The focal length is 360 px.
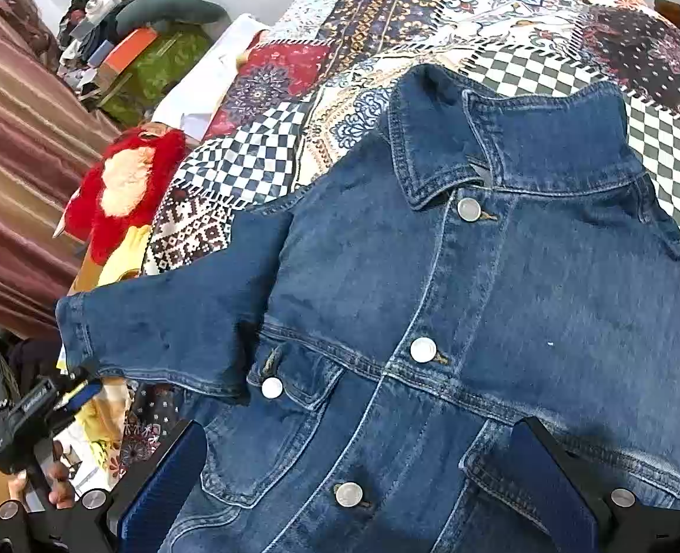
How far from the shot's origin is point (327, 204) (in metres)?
0.302

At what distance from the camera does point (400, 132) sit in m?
0.248

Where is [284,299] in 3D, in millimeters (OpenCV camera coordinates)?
(-47, 19, 299)

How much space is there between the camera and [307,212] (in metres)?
0.318

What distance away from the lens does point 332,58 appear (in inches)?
18.40

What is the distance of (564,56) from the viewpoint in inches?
9.77

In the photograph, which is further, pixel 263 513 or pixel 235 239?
pixel 235 239

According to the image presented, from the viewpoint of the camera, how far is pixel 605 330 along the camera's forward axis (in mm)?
173

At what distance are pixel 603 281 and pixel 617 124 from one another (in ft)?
0.357

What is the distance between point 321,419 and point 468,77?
0.287 metres

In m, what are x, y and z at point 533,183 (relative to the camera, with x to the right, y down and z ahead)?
(0.129, -0.066, 0.214)

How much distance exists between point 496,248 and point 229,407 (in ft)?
0.856

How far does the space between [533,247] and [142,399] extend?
42.6 centimetres

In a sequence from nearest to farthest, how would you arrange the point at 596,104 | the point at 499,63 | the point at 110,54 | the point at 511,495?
the point at 511,495, the point at 596,104, the point at 499,63, the point at 110,54

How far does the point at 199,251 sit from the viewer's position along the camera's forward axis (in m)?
0.420

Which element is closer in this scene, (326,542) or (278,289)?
(326,542)

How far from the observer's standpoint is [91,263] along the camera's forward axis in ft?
2.285

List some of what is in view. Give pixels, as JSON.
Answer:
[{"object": "patchwork bedspread", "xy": [501, 18]}]
